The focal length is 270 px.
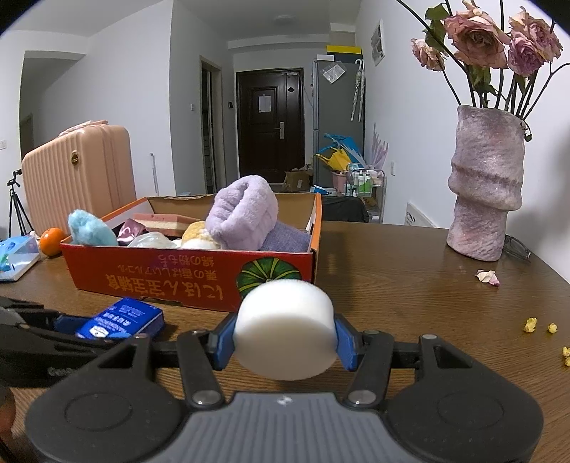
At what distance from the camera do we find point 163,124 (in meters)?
2.281

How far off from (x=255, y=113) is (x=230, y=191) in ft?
15.019

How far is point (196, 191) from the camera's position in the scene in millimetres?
3150

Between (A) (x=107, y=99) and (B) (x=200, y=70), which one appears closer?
(A) (x=107, y=99)

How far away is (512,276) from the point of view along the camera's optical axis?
294 mm

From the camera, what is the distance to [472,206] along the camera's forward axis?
0.331 m

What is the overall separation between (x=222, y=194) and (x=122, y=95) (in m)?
3.075

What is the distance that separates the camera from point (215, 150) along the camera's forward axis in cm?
359.2

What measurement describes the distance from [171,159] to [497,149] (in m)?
2.792

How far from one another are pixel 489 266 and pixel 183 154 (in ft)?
9.881

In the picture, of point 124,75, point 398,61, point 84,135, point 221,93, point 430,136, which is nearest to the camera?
point 84,135

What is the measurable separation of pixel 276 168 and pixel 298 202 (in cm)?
439.9

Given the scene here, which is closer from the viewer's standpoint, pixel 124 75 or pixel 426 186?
pixel 426 186

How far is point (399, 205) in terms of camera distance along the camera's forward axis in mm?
1447

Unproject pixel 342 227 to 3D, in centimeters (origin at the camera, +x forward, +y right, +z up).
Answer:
(47.0, 10.1, 5.3)

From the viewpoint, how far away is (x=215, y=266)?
0.230 metres

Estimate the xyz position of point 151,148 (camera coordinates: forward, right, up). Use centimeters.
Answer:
(239.8, -143.6, 116.2)

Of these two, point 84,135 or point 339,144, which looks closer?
point 84,135

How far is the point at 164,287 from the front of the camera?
0.252m

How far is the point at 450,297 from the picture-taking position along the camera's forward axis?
0.267 m

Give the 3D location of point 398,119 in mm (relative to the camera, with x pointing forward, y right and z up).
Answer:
(1380, 697, 858)

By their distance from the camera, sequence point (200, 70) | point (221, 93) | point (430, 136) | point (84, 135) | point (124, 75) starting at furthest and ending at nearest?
point (221, 93) > point (200, 70) > point (124, 75) > point (430, 136) > point (84, 135)

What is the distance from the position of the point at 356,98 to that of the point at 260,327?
294.0cm
